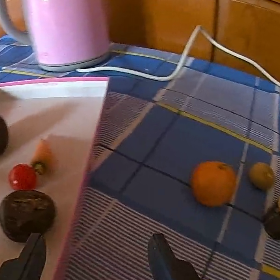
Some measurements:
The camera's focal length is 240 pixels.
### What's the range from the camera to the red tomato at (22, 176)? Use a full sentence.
Measured from the camera, the red tomato at (22, 176) is 185 mm away.

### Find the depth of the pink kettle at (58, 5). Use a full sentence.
The camera is separated from the pink kettle at (58, 5) by 342 mm.

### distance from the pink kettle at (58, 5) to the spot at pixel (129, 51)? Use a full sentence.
The segment joining the pink kettle at (58, 5) and the spot at pixel (129, 51) has a length of 178 mm.

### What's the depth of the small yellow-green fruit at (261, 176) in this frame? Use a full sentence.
The small yellow-green fruit at (261, 176) is at a depth of 218 mm.

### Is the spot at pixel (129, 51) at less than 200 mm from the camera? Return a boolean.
false

